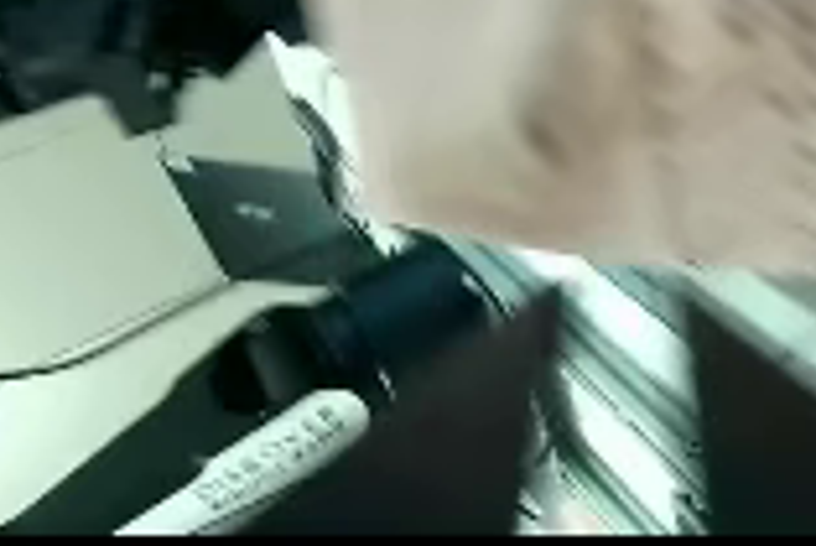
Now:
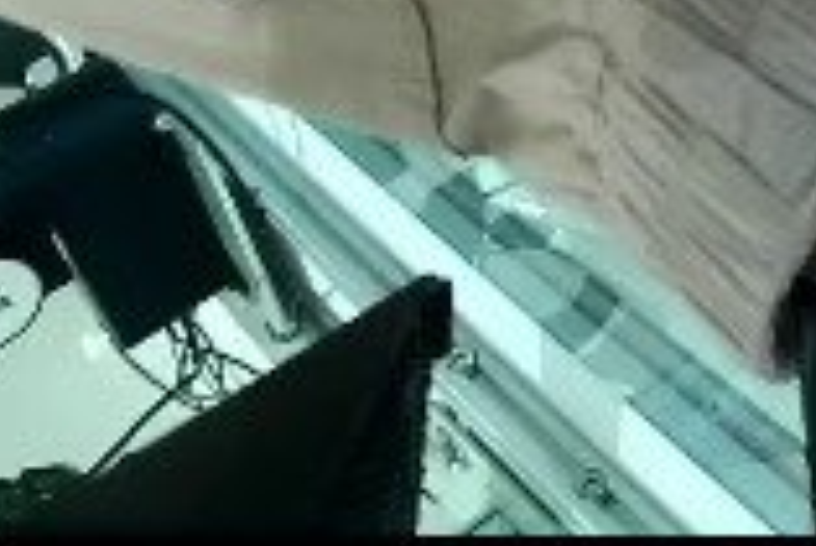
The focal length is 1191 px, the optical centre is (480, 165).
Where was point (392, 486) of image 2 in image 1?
on the gripper
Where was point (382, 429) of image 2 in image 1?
on the gripper
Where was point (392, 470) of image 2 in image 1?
on the gripper
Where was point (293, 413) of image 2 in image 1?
on the gripper
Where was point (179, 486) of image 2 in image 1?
on the gripper
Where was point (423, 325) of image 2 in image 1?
on the gripper
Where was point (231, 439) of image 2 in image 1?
on the gripper
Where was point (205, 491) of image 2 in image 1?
on the gripper
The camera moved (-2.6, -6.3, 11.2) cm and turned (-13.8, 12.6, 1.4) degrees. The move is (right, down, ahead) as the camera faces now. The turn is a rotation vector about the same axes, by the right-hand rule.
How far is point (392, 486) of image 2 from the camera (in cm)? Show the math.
Same point in image 1: it moves with the camera, so can't triangulate
Depth by eye ≈ 14.1 cm
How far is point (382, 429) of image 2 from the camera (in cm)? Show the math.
Same point in image 1: it moves with the camera, so can't triangulate
Depth by eye ≈ 13.2 cm
